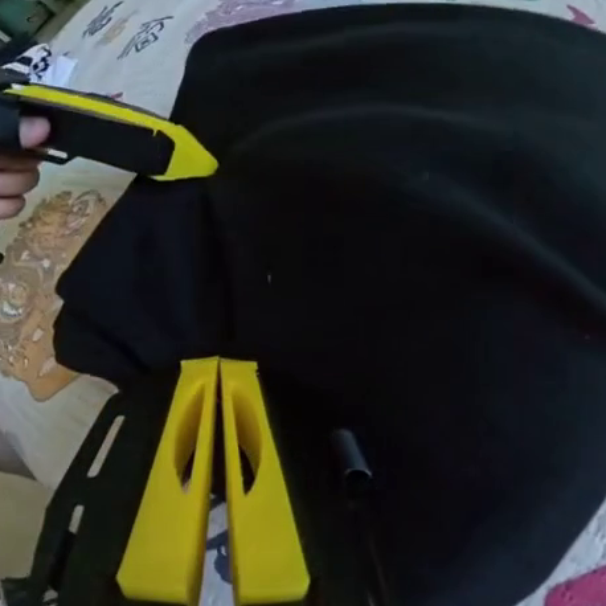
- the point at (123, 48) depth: 32.1 cm.
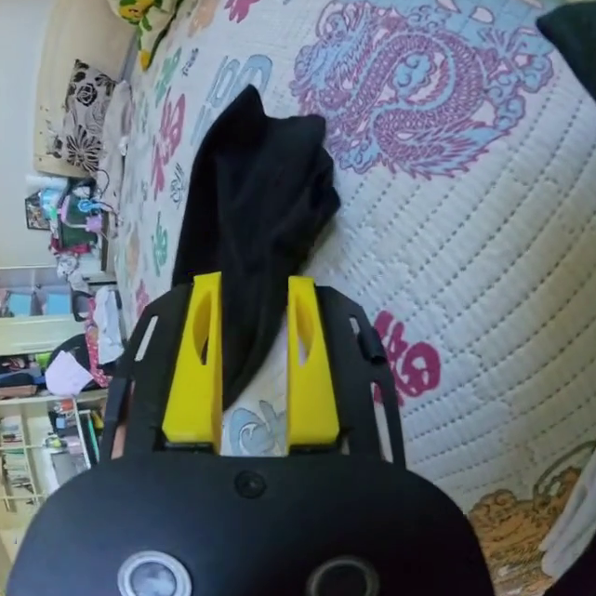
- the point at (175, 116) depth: 32.6 cm.
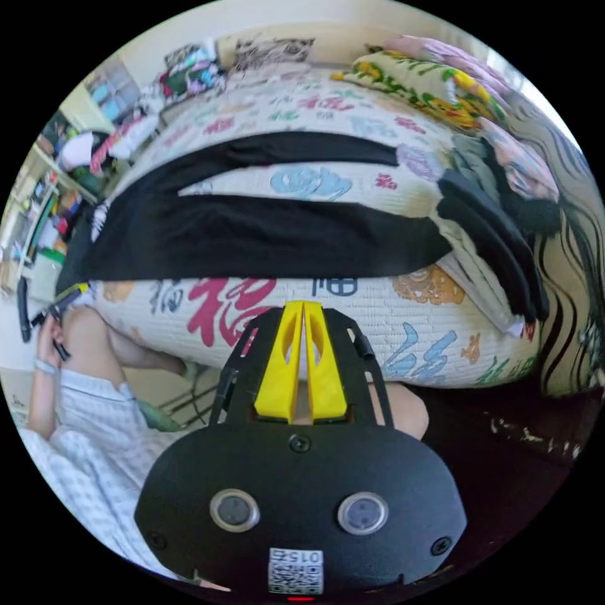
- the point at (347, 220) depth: 24.4 cm.
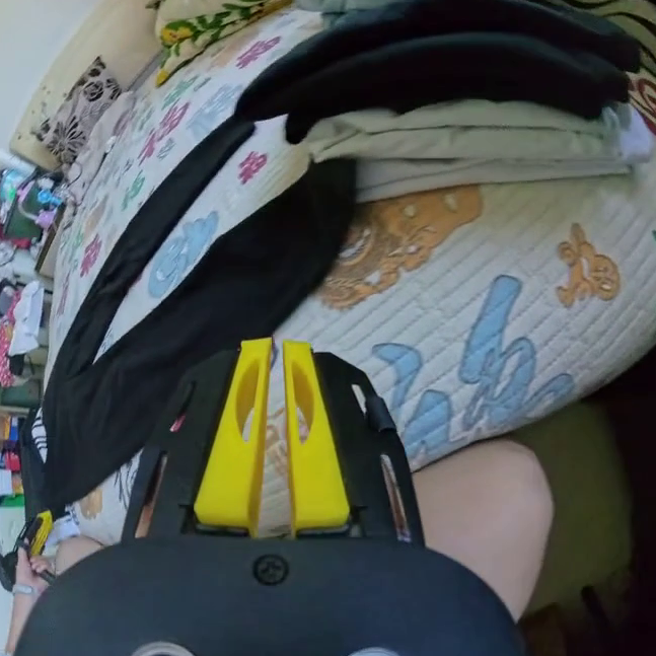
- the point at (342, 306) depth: 21.7 cm.
